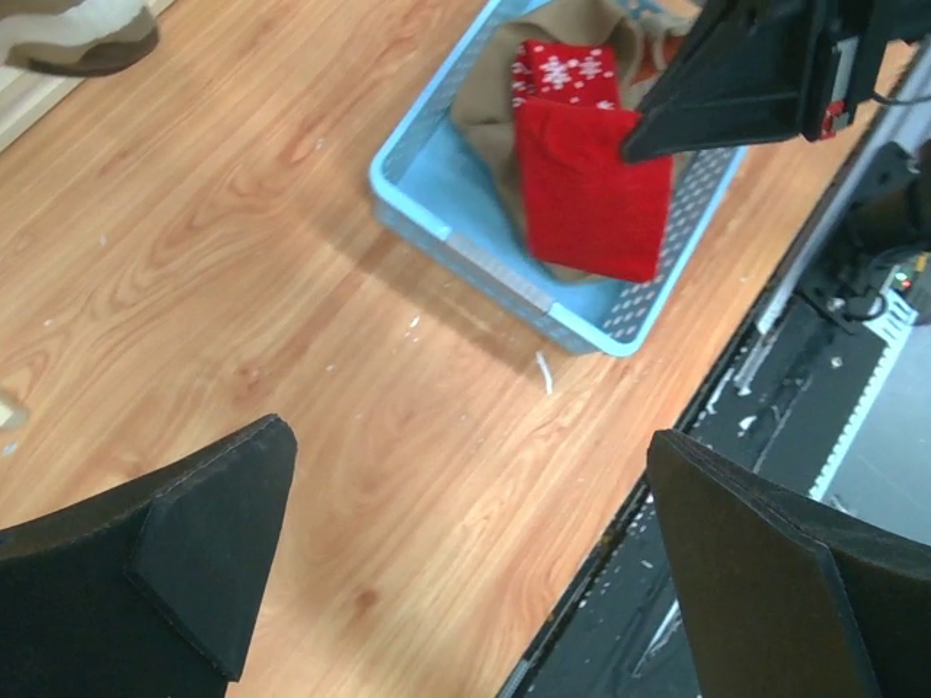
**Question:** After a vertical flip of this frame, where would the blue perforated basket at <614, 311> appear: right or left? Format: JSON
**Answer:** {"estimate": "right"}

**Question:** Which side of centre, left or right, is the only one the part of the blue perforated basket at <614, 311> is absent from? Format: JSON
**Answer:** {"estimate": "left"}

